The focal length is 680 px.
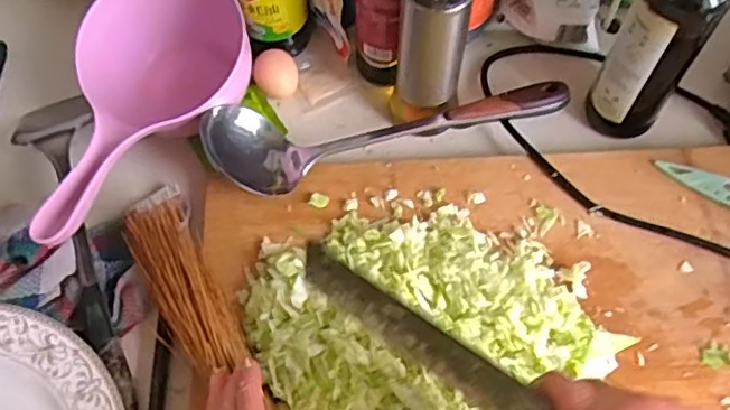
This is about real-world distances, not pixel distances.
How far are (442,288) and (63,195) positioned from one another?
11.39 inches

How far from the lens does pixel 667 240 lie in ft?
1.796

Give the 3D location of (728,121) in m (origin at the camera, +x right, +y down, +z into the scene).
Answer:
(0.332, -0.076, 0.618)

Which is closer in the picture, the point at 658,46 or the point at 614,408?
the point at 614,408

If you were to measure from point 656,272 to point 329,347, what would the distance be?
0.268 metres

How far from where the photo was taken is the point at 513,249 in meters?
0.548

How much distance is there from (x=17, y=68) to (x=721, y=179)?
66.0 centimetres

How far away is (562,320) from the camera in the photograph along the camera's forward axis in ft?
1.614

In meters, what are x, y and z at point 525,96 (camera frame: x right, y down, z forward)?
(0.141, -0.095, 0.595)

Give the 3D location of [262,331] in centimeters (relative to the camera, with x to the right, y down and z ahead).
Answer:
(-7.5, 9.3, 50.1)

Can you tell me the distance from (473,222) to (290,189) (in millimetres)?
153

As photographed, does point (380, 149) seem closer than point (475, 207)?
No

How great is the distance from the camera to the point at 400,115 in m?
0.626

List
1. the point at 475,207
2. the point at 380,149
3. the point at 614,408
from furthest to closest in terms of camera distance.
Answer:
1. the point at 380,149
2. the point at 475,207
3. the point at 614,408

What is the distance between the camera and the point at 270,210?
57.2cm

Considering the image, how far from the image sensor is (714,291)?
52.9 cm

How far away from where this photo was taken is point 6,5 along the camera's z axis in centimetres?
70.3

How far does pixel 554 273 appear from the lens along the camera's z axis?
537mm

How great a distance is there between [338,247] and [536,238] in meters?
0.161

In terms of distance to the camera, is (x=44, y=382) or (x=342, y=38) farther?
(x=342, y=38)

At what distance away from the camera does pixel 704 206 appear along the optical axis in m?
0.564

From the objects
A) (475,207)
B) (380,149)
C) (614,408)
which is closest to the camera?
(614,408)

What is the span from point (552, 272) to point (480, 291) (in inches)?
2.83
